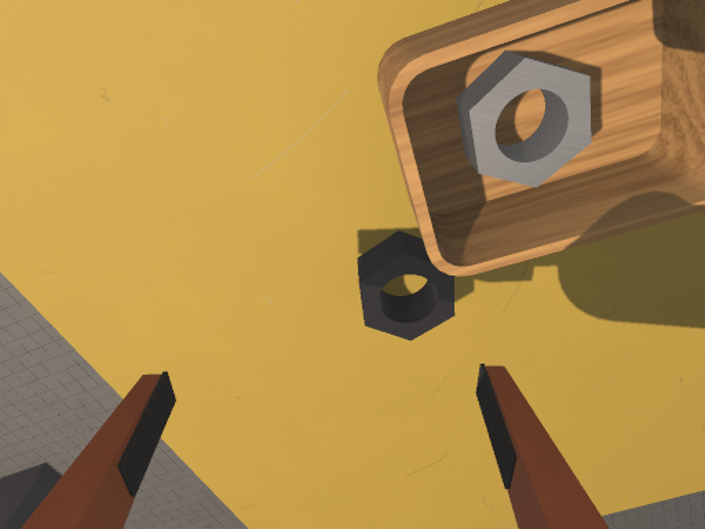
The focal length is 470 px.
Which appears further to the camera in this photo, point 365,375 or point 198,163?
point 365,375

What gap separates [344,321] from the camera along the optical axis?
22.5cm

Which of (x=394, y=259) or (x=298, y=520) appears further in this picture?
(x=298, y=520)

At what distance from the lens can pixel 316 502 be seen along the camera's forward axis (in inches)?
11.72

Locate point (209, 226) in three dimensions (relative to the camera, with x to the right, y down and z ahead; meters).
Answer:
(-0.060, -0.016, 0.198)

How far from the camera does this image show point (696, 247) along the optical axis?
20.9 centimetres

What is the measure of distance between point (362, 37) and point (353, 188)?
5.5 cm

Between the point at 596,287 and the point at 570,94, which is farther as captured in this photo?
the point at 596,287

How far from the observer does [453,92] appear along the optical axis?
170 millimetres

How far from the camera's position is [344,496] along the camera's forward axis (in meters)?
0.295

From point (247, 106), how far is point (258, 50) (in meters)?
0.020

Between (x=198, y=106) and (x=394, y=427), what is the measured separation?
0.193 meters

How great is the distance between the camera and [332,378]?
0.244 m

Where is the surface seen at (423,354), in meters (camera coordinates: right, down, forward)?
(0.036, 0.045, 0.237)

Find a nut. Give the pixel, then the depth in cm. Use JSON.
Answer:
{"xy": [408, 307], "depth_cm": 21.0}

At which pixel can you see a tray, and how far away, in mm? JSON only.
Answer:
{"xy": [598, 185], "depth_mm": 175}

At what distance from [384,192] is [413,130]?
2.8 cm

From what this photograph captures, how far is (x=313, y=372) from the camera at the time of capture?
0.792 feet

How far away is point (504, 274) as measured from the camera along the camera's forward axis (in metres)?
0.214
